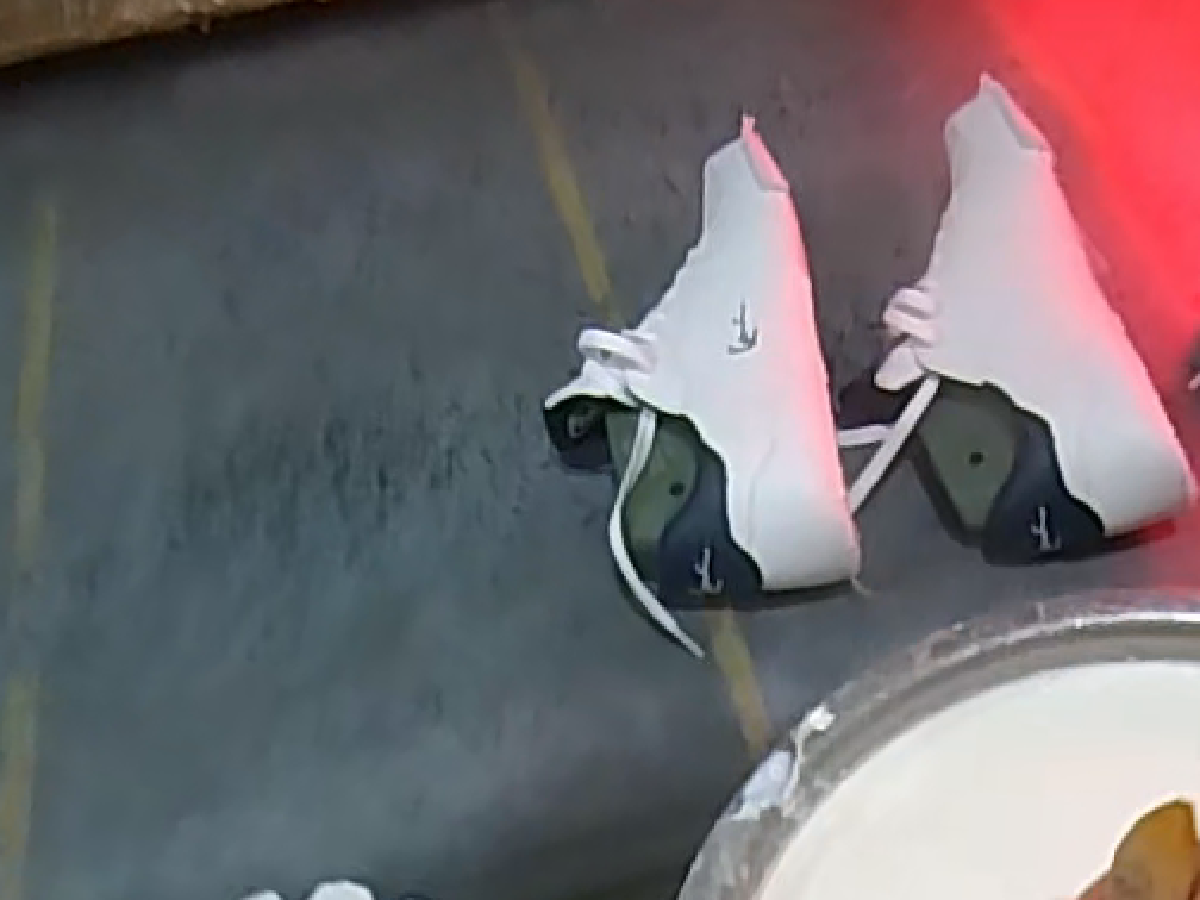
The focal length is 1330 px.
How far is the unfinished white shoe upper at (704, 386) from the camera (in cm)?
67.8
